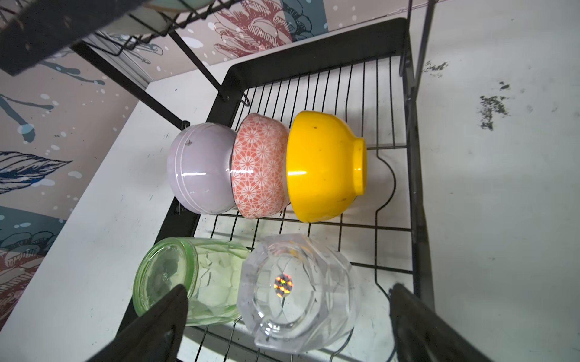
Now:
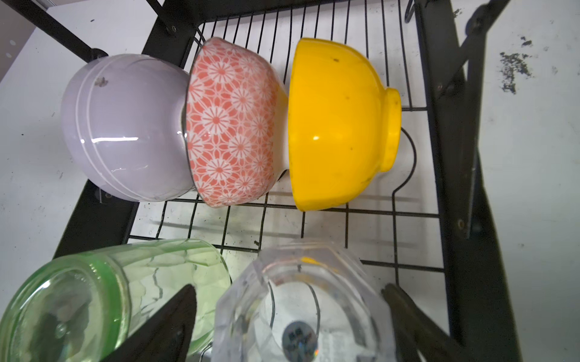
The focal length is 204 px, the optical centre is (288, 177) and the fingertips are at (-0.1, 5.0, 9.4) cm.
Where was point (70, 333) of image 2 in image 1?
[169, 277]
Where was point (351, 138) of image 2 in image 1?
[324, 173]
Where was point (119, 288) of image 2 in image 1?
[193, 256]
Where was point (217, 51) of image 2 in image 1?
[250, 124]
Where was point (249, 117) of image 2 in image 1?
[266, 161]
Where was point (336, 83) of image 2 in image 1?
[314, 141]
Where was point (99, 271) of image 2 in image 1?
[185, 245]
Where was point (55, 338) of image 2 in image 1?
[161, 280]
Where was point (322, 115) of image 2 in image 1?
[306, 160]
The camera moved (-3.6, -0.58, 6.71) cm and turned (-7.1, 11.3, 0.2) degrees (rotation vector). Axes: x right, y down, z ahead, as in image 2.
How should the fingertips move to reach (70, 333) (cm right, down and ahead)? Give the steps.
Match in image 1: (169, 277)
Lens distortion: small
Corrected for the turn = (169, 277) rotated by (7.1, -11.3, -0.2) degrees = (117, 260)
Shift in y = 260 - 333 = -73 px
Pixels from centre = 260 - 177 = 83 px
Depth = (focal length · move down - pixels from centre · move ahead) / shift = (204 · (-0.58) - 83 · 6.71) / (-73) = (-118.32 - 556.93) / (-73) = -675.25 / (-73) = 9.2 cm
Right of the camera ≈ -9.9 cm
Down from the camera ≈ 6.6 cm
Offset = (right, down, depth) - fingertips = (-9.9, 6.6, 9.2) - (-0.1, 5.0, 9.4) = (-9.8, 1.6, -0.2) cm
If I closed now, would that point be between the fingertips? no
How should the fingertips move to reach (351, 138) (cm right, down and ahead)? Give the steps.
Match in image 1: (324, 173)
Lens distortion: small
Corrected for the turn = (324, 173) rotated by (7.1, -11.3, -0.2) degrees = (283, 148)
Shift in x = 283 - 351 = -68 px
Pixels from centre = 283 - 288 = -5 px
Depth = (focal length · move right - pixels from centre · move ahead) / shift = (204 · (-3.6) - (-5) · 6.71) / (-68) = (-734.4 - (-33.55)) / (-68) = -700.85 / (-68) = 10.3 cm
Right of the camera = (x - centre x) · depth / focal length = (351 - 288) · 10.3 / 204 = 3.2 cm
Down from the camera = (y - centre y) · depth / focal length = (138 - 177) · 10.3 / 204 = -2.0 cm
Offset = (right, down, depth) - fingertips = (3.2, -2.0, 10.3) - (-0.1, 5.0, 9.4) = (3.3, -7.0, 0.9) cm
If I closed now, would that point be between the fingertips? no
